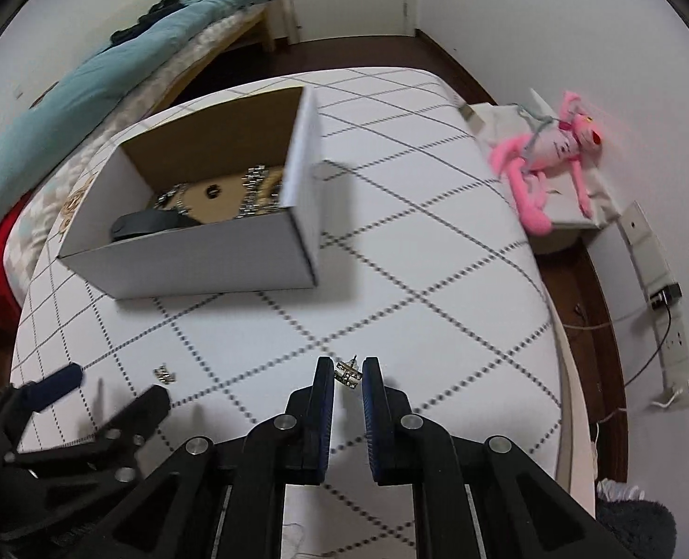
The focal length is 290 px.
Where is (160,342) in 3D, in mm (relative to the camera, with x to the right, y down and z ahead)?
(-124, 41, 162)

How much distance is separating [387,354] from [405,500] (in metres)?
0.081

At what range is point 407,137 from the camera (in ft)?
0.755

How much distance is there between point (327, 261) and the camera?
0.584 feet

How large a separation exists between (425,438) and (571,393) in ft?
0.515

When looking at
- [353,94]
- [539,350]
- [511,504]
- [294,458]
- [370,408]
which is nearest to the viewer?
[511,504]

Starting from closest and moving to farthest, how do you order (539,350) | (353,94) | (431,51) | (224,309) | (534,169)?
1. (539,350)
2. (224,309)
3. (353,94)
4. (534,169)
5. (431,51)

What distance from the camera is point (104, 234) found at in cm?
16.8

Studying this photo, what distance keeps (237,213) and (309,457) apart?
0.183 metres

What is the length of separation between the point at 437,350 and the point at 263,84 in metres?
0.386

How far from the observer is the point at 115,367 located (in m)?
0.155

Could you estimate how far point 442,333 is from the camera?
0.151 m

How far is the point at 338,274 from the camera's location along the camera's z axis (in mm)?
173

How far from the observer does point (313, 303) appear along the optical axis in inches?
6.53

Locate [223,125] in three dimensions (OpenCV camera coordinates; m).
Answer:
(-0.090, -0.117, 0.182)

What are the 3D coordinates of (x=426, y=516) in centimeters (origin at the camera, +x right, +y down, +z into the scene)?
(1.6, 4.5, 3.9)

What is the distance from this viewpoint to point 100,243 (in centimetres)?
16.3

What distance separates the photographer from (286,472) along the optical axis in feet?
0.192

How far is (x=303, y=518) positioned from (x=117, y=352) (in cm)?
17.2

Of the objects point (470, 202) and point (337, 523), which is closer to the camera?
point (337, 523)

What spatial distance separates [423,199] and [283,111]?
119mm

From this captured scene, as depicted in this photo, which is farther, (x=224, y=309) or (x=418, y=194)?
(x=418, y=194)

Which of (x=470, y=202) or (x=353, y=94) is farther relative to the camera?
(x=353, y=94)
